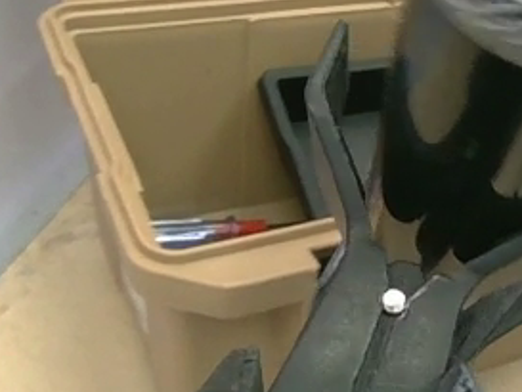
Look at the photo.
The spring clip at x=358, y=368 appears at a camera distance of 13.6 cm.
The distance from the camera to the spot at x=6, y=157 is 59.7 cm.
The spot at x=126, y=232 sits 35.2 cm from the camera.
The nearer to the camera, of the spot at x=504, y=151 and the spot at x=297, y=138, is the spot at x=504, y=151.
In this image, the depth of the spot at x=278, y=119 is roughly 52.2 cm.
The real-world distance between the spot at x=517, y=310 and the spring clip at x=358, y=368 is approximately 12.6 cm.
